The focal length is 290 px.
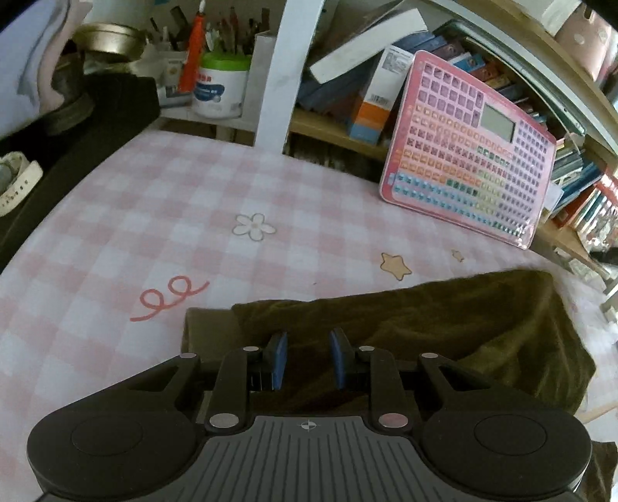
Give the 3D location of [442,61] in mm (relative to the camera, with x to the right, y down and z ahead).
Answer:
(174, -271, 281)

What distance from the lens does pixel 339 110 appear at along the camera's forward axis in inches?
15.22

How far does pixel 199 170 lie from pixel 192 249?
124 mm

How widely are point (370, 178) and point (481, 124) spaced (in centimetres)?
19.0

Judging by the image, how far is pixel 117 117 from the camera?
0.894ft

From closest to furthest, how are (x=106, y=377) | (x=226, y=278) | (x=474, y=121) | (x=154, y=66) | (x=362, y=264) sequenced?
(x=106, y=377)
(x=226, y=278)
(x=362, y=264)
(x=474, y=121)
(x=154, y=66)

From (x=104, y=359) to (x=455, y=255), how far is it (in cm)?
37.0

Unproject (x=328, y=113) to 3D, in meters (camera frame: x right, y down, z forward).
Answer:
(0.029, -0.234, 0.399)

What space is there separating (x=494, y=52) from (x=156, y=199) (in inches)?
18.75

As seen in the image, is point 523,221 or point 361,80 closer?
point 361,80

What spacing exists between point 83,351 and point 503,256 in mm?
503

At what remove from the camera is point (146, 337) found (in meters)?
0.17

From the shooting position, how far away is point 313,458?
0.158ft

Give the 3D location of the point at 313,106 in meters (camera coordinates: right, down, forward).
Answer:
(0.005, -0.243, 0.393)

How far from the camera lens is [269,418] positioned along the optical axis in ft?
0.20

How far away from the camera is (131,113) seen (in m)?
0.30

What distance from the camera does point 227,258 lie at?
0.754 feet

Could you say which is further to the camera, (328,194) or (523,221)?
(523,221)

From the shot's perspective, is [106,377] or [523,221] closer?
[106,377]

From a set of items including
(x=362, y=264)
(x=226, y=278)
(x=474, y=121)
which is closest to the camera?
(x=226, y=278)

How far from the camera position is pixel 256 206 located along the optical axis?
0.28 metres

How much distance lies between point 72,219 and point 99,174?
0.256ft

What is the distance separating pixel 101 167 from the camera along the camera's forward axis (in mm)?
263
